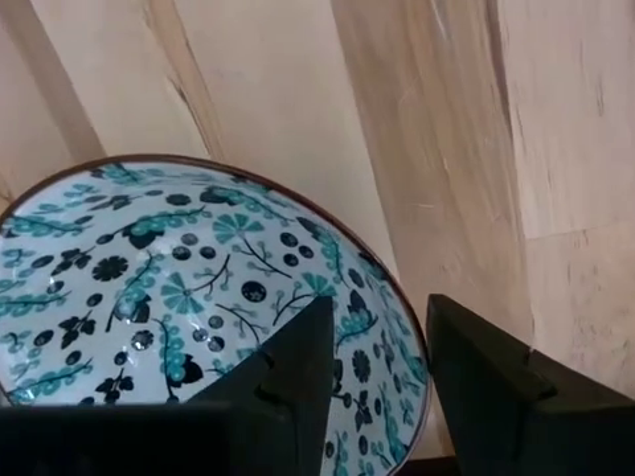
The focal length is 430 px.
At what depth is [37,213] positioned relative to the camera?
12.1 centimetres

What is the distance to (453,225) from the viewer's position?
15.1cm

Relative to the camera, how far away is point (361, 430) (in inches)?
5.05

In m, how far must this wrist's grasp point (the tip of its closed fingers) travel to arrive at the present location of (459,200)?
0.060

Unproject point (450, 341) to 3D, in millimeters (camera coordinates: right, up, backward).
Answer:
(27, -21, -83)

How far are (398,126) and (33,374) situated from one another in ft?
0.467

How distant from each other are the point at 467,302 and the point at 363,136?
0.077 metres

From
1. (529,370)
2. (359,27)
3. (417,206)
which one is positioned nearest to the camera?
(529,370)

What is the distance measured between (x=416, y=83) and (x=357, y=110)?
0.020 m

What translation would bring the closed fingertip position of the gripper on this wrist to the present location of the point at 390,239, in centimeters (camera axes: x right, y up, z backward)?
(1.0, 1.8, -5.0)

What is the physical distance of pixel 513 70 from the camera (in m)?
0.125

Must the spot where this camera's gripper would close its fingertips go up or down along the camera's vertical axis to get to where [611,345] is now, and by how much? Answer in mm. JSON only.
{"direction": "down", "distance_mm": 24}

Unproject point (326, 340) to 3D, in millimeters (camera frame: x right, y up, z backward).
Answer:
(2, -20, -85)

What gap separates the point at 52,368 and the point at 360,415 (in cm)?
10.2

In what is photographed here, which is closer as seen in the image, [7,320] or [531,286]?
[7,320]

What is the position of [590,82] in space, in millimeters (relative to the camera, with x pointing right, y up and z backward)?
(83, 47, -122)

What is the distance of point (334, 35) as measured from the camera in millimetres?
132

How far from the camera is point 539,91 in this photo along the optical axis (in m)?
0.126

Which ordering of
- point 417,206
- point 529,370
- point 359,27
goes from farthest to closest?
point 417,206 > point 359,27 > point 529,370

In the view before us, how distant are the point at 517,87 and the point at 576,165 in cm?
3.3

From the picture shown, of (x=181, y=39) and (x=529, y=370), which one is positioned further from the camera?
(x=181, y=39)

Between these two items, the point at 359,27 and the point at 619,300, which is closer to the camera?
the point at 359,27

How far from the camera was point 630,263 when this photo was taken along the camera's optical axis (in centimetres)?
14.4

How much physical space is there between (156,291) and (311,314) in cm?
9.0

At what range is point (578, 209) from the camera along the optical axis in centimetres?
13.9

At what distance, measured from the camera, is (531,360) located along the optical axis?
0.067 m

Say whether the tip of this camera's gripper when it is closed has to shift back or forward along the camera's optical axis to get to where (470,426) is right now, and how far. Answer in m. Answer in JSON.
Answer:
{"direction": "back", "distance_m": 0.034}
